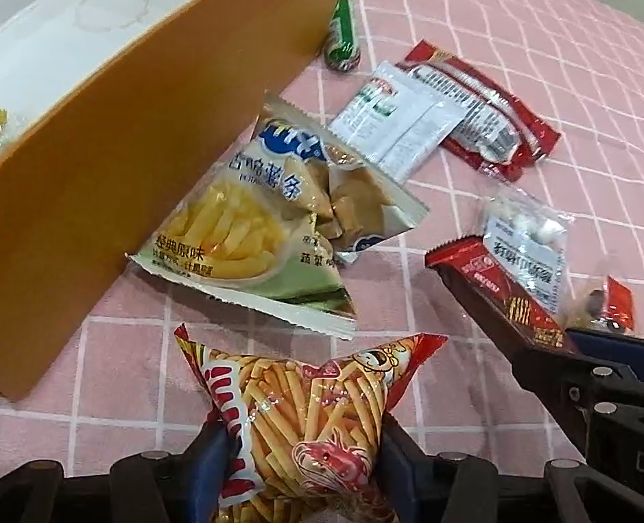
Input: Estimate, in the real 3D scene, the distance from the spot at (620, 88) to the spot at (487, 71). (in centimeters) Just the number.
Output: 17.5
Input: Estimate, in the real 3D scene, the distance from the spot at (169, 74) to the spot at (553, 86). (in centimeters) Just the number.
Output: 34.1
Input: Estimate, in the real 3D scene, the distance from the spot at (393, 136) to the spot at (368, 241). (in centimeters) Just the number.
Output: 9.6
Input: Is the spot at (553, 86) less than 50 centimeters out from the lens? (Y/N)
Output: Y
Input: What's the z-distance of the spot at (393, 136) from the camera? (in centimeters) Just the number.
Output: 28.6
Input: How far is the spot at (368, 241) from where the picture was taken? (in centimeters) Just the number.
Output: 21.7
